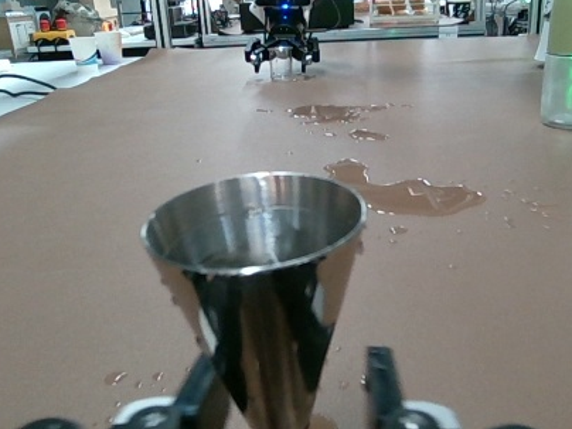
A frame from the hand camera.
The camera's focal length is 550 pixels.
Lining up the fingers on the jigger means moving them 7 mm to the left and 51 mm up.
